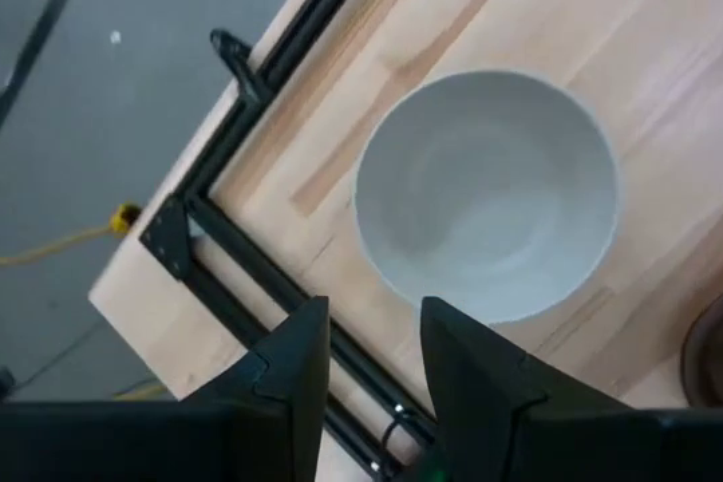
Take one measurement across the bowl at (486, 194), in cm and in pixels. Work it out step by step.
Real size ~ 17.1 cm
Edge pixels: (360, 163), (615, 225)
Size in pixels = sqrt((615 - 360)**2 + (225 - 163)**2) = 262 px
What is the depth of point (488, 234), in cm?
35.4
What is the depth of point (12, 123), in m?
1.725
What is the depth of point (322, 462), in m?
0.410
